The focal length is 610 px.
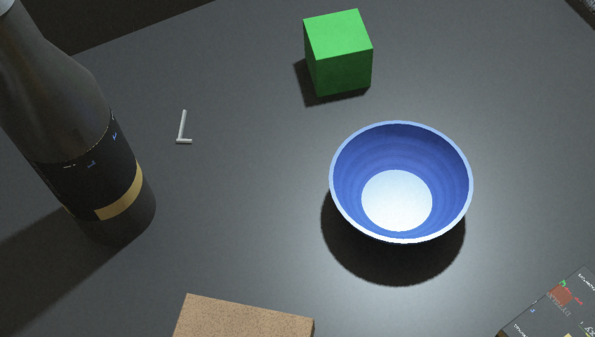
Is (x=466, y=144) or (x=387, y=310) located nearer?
(x=387, y=310)

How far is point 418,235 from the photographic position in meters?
0.439

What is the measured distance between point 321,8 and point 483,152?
211 mm

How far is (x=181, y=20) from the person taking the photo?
1.922 ft

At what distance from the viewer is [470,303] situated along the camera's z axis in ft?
1.391

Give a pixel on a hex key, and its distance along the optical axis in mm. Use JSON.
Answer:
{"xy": [182, 129], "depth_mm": 513}

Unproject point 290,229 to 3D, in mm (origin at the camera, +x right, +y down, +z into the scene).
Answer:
(-6, 46, 462)

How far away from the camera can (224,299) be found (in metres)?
0.435

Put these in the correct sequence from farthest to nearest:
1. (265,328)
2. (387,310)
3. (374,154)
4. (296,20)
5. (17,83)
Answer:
(296,20)
(374,154)
(387,310)
(265,328)
(17,83)

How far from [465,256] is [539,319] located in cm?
10.8

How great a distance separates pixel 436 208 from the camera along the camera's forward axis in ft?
1.499

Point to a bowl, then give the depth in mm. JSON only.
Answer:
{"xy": [400, 182], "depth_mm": 474}

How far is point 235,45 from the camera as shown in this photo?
0.565 meters

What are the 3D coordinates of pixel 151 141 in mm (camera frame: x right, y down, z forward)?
(-121, -23, 512)

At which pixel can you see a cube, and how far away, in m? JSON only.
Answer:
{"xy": [337, 52], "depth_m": 0.490}

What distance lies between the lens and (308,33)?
1.651 ft

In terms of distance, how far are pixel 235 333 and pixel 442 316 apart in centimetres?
14.1

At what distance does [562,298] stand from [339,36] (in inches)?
10.42

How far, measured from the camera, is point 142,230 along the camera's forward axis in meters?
0.466

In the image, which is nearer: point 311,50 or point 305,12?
point 311,50
